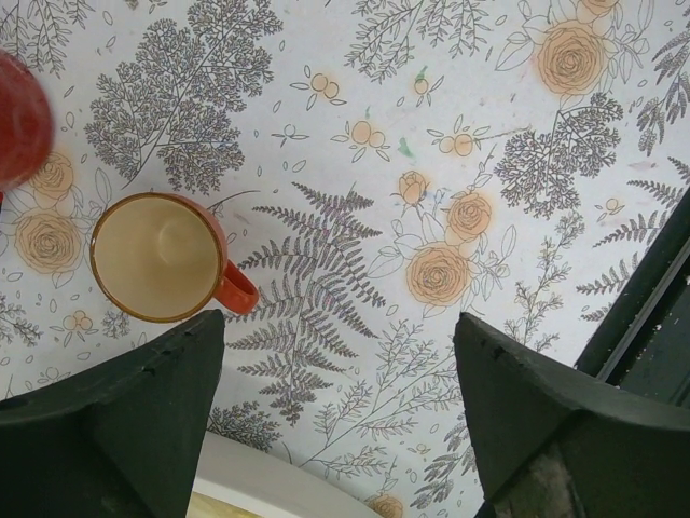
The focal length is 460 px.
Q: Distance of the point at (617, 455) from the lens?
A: 0.060 m.
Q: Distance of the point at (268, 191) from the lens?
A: 0.276 m.
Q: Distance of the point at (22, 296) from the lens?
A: 0.281 m.
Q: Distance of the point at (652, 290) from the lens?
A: 0.305 m.
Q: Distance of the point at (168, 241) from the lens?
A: 0.238 m.
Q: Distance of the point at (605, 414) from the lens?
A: 0.068 m.
